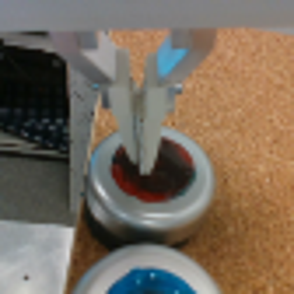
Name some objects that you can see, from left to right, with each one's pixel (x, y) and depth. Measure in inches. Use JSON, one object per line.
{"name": "round silver tin", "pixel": [113, 267], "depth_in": 5.9}
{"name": "round silver tin", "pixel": [120, 215], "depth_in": 6.8}

